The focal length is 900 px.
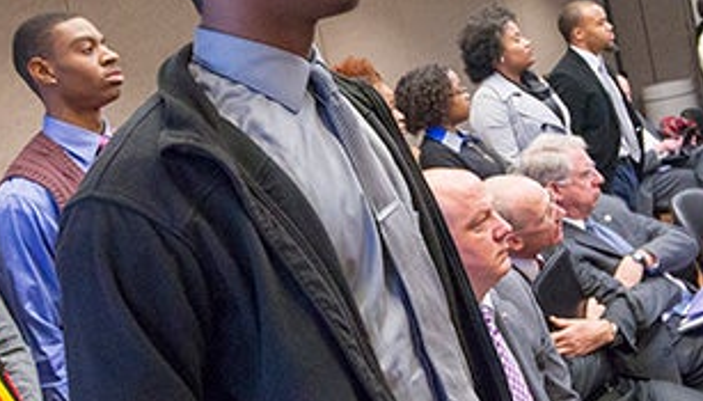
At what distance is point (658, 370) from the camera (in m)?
2.16

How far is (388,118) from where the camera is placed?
1.07 metres

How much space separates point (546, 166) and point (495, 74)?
14.4 inches

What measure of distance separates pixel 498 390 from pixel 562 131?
1623 mm

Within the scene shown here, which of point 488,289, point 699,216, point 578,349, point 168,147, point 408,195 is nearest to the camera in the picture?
point 168,147

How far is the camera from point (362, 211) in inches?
34.6

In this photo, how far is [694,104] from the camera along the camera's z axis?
335 centimetres

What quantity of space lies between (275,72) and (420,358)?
0.32m

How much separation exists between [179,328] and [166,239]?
7 cm

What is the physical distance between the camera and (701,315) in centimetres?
225

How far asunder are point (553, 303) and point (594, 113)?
2.77 ft

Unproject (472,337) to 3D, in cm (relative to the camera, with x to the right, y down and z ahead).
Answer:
(14, 15, 101)

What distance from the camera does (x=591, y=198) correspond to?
245 cm

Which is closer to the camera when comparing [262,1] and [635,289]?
[262,1]

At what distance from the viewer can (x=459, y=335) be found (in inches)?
39.0

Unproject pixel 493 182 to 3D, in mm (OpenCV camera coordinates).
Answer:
(327, -42, 2069)

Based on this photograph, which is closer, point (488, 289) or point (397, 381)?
point (397, 381)

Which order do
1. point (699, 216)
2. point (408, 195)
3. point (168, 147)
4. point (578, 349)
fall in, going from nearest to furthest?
1. point (168, 147)
2. point (408, 195)
3. point (578, 349)
4. point (699, 216)

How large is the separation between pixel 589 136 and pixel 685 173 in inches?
32.4

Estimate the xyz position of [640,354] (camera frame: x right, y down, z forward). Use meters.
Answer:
(0.69, 0.37, 2.14)

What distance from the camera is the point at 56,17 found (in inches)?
86.6

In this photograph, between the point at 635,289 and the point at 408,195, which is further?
the point at 635,289

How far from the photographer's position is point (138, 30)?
114 inches
